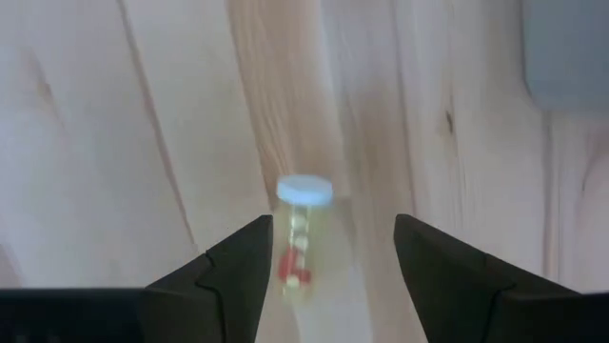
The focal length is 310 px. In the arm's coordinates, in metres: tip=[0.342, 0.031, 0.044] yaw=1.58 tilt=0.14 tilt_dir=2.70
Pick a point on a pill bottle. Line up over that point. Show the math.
Pill bottle: pixel (305, 194)
Spot straight below the gripper: (320, 188)
Gap right in the image ≈ -0.008 m
Gap up in the image ≈ -0.002 m
Image right, in the arm's axes = (cos(yaw), sin(yaw)) = (cos(1.58), sin(1.58)) = (-0.009, 1.000)
Image up, in the arm's axes = (-sin(yaw), cos(yaw)) = (-1.000, -0.009)
Move = gap right × image right + gap up × image up = -0.008 × (-0.009, 1.000) + (-0.002) × (-1.000, -0.009) = (0.002, -0.008) m
New position = tip + move = (0.342, 0.031) + (0.002, -0.008) = (0.344, 0.023) m
Distance to move = √(0.002² + (-0.008)²) = 0.008 m
Lined up before moving (within 0.02 m)? 0.008 < 0.02, so yes
